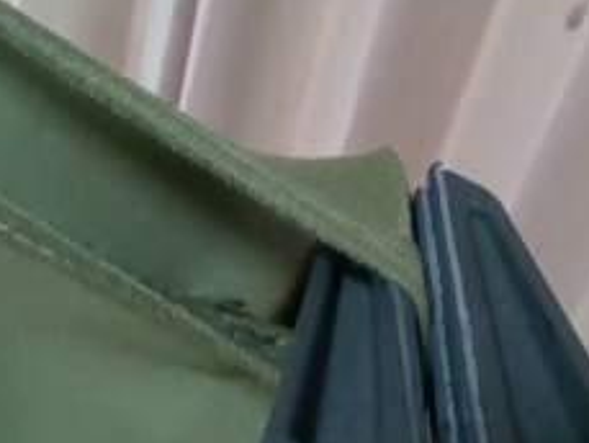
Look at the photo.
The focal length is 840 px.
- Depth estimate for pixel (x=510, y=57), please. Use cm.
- It's roughly 71.5 cm from the lens.
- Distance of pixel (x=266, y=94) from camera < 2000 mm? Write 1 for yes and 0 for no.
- 1
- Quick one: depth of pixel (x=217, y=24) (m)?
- 0.850 m from the camera.
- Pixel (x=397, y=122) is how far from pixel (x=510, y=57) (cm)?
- About 13.0 cm.
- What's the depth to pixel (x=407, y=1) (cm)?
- I'd say 74.3 cm.
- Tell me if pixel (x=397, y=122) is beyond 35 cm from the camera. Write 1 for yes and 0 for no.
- 1
